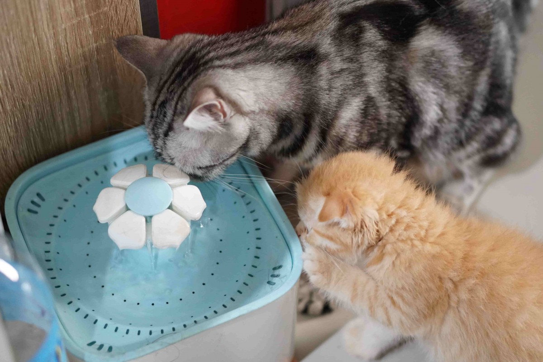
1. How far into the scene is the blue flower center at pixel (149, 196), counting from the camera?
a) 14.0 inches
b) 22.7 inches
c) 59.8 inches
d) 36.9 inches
b
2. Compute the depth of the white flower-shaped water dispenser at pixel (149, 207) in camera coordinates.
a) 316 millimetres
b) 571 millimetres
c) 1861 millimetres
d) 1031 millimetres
b
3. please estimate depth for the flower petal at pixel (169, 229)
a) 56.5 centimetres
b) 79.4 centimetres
a
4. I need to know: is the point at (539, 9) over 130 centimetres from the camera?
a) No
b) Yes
a
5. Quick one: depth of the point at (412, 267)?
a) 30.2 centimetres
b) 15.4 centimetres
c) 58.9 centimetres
c
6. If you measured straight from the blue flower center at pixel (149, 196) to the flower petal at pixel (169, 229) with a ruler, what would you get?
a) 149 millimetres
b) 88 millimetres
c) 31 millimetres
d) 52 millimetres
c
